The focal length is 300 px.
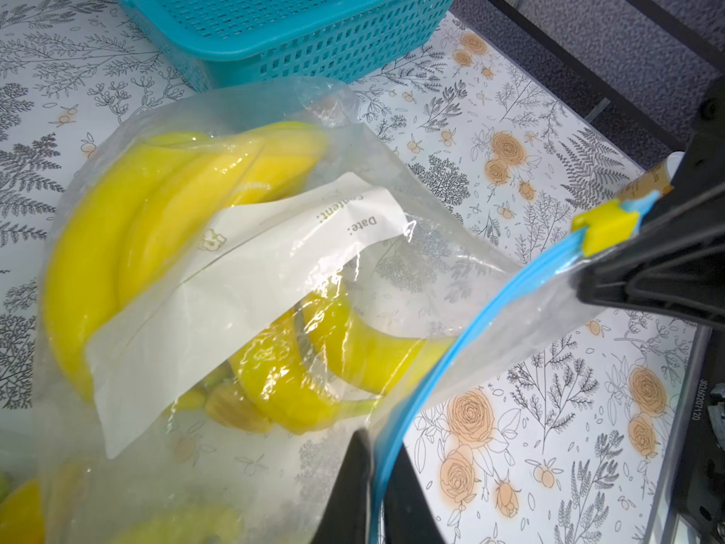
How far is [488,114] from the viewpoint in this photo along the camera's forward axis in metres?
0.37

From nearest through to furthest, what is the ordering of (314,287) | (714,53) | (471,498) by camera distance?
(314,287)
(471,498)
(714,53)

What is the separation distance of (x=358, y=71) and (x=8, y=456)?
0.38 metres

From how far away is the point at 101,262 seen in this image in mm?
162

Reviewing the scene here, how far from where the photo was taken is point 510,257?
29.0cm

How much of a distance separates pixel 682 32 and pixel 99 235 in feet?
1.98

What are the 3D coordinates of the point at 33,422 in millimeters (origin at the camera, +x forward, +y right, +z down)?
(179, -185, 79)

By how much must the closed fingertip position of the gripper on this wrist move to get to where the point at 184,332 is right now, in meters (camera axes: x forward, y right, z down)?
(0.031, -0.075, -0.027)

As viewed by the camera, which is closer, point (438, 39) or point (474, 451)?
point (474, 451)

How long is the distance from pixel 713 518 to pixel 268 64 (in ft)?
1.55

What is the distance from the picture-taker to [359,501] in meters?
0.07

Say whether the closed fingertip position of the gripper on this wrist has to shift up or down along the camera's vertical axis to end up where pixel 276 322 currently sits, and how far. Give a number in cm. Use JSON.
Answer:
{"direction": "up", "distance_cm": 2.7}

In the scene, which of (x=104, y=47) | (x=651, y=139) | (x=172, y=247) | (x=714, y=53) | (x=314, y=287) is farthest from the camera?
(x=651, y=139)

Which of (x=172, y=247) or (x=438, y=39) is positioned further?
(x=438, y=39)

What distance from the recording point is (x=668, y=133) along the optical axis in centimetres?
41.2

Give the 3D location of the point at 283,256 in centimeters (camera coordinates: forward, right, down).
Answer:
(13.2, -3.3, -0.6)

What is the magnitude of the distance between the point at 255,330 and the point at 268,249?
0.109 ft

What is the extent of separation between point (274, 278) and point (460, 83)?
0.37m

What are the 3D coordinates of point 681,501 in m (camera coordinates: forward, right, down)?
(0.238, 0.257, 0.172)

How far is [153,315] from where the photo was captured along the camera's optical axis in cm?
13.2

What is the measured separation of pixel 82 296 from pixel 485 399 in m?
0.27

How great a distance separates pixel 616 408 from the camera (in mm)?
261

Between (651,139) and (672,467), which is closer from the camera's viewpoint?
(672,467)

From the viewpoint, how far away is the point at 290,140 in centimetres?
17.8

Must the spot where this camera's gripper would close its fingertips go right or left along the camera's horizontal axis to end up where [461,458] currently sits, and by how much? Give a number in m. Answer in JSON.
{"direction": "right", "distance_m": 0.070}

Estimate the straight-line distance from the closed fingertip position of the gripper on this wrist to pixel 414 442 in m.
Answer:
0.14

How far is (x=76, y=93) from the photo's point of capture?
0.877 ft
